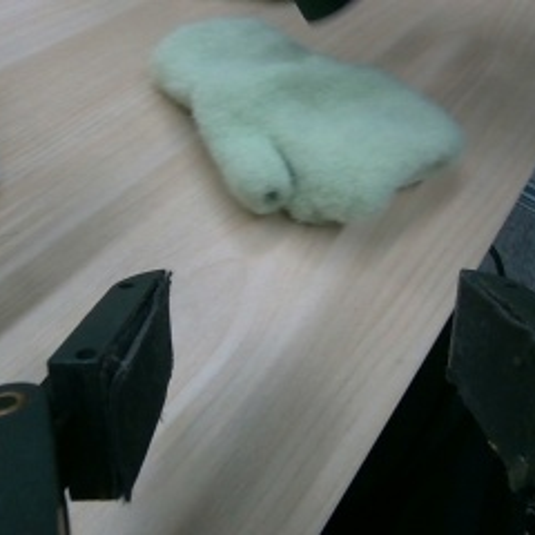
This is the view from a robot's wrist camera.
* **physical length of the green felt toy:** 10.8 cm
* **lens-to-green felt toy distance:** 16.0 cm
